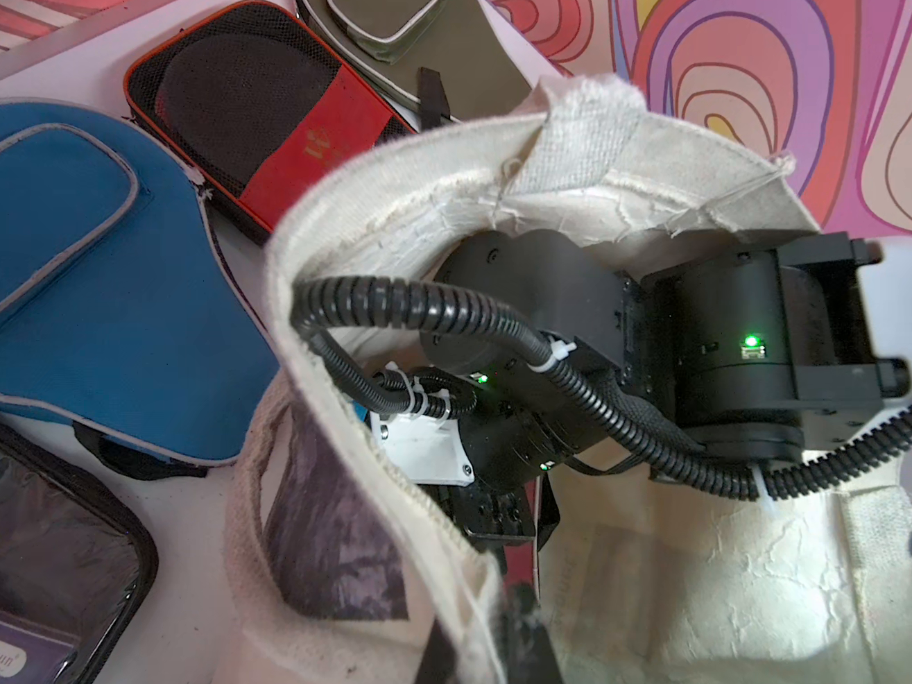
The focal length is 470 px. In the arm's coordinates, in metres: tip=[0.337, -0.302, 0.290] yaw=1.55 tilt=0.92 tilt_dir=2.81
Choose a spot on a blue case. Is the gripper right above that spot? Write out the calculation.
Blue case: at (25, 270)
Spot straight below the gripper: (339, 577)
Gap right in the picture ≈ -0.212 m
Gap up in the picture ≈ 0.168 m
Picture right, in the arm's axes = (cos(yaw), sin(yaw)) = (cos(1.55), sin(1.55)) = (0.021, 1.000)
Picture up, in the arm's axes = (-sin(yaw), cos(yaw)) = (-1.000, 0.021)
Move = gap right * picture right + gap up * picture up = -0.212 * (0.021, 1.000) + 0.168 * (-1.000, 0.021) = (-0.172, -0.208) m
Goal = tip + move = (0.337, -0.302) + (-0.172, -0.208) = (0.165, -0.510) m
Distance to move = sqrt((-0.172)^2 + (-0.208)^2) = 0.270 m
Lined up (within 0.02 m)? 0.270 >= 0.02, so no
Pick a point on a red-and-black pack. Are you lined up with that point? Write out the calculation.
Red-and-black pack: at (271, 110)
Spot straight below the gripper: (339, 577)
Gap right in the picture ≈ -0.095 m
Gap up in the picture ≈ 0.338 m
Picture right, in the arm's axes = (cos(yaw), sin(yaw)) = (cos(1.55), sin(1.55)) = (0.021, 1.000)
Picture up, in the arm's axes = (-sin(yaw), cos(yaw)) = (-1.000, 0.021)
Move = gap right * picture right + gap up * picture up = -0.095 * (0.021, 1.000) + 0.338 * (-1.000, 0.021) = (-0.340, -0.088) m
Goal = tip + move = (0.337, -0.302) + (-0.340, -0.088) = (-0.003, -0.390) m
Distance to move = sqrt((-0.340)^2 + (-0.088)^2) = 0.351 m
Lined up (within 0.02 m)? 0.351 >= 0.02, so no
